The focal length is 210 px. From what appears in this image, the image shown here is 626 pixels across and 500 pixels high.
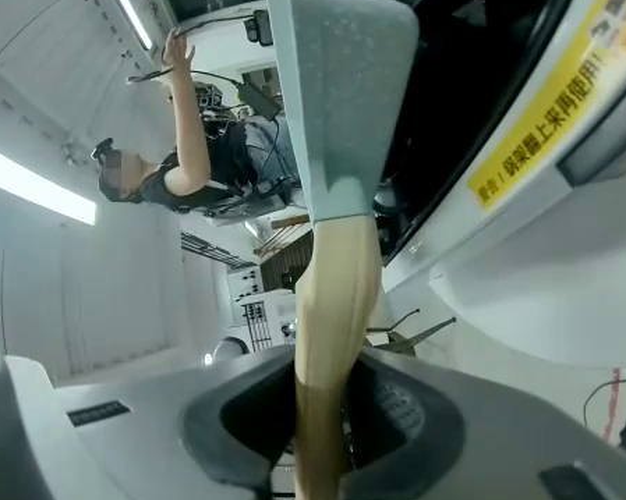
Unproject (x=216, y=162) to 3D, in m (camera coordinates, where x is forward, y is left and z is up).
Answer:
(0.688, 0.344, 0.308)

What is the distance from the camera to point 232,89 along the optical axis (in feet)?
7.523

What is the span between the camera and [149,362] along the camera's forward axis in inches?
66.75

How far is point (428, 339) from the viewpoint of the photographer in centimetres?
148.3

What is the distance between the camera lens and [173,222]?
106.35 inches

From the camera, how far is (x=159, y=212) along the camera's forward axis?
2588 mm

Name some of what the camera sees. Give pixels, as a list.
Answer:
- wooden handle (338,309)

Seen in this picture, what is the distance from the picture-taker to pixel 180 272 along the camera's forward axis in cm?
267.0

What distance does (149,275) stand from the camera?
2.208m

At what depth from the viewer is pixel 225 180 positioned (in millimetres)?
717

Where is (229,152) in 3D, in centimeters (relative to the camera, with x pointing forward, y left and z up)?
(68.2, 29.8, 34.0)
